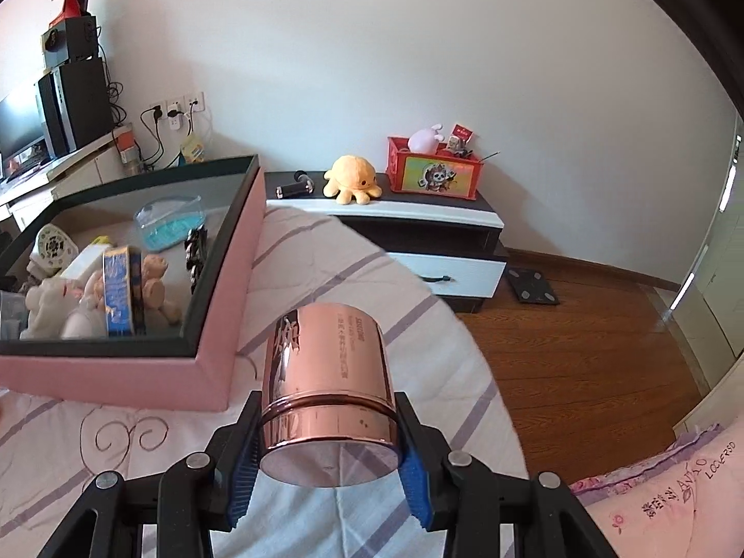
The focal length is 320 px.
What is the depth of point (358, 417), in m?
0.09
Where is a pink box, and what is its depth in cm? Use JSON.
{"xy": [184, 372], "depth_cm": 13.2}
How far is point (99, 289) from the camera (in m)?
0.16
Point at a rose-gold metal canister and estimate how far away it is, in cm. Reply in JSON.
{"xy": [327, 423], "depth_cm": 8.3}
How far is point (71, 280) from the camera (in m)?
0.20
